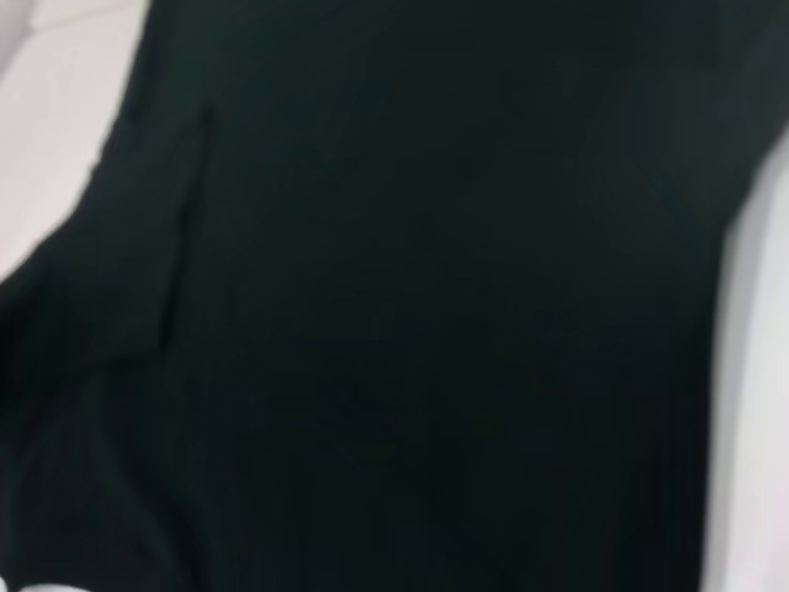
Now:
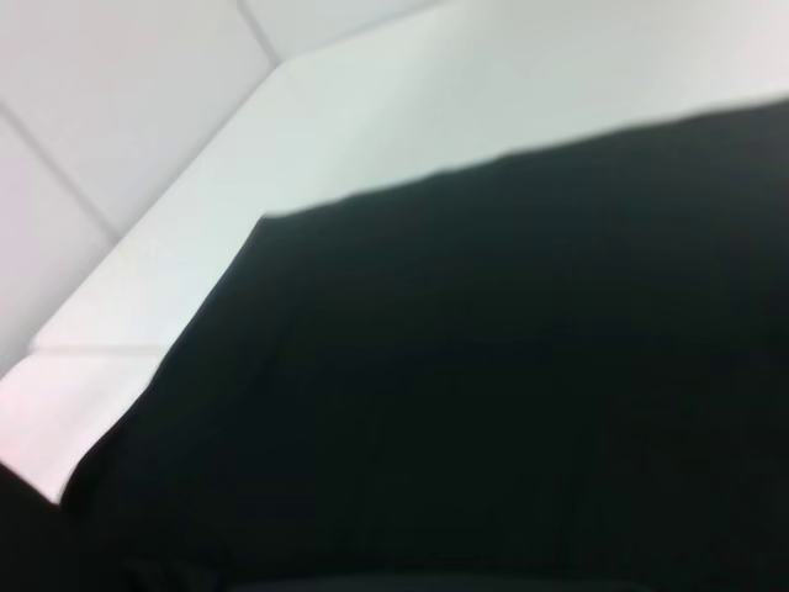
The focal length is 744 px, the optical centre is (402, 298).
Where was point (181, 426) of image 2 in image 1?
[191, 58]
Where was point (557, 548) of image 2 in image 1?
[623, 69]
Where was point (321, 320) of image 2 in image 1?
out of view
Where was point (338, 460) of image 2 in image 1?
[364, 48]
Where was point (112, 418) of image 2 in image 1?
[120, 71]
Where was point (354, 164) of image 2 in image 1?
out of view
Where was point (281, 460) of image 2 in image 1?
[303, 64]
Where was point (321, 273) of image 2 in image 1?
out of view
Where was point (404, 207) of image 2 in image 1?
out of view
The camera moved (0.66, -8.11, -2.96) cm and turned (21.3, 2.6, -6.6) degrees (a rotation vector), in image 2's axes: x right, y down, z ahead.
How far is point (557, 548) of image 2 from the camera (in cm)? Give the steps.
Match in image 1: (623, 69)
Lens distortion: small
Corrected for the turn = (623, 69) rotated by (-21.3, -2.6, 6.6) degrees = (587, 376)
Shift in y = 376 - 548 = -172 px
Pixels from centre = 376 - 298 = 78 px
Depth = (focal length × move down - pixels from centre × move ahead) / shift = (744 × (-8.11) - 78 × (-2.96)) / (-172) = (-6033.84 - (-230.88)) / (-172) = -5802.96 / (-172) = 33.7 cm
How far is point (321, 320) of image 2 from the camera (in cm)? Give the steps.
Match in image 1: out of view, so can't triangulate
Depth ≈ 58.1 cm
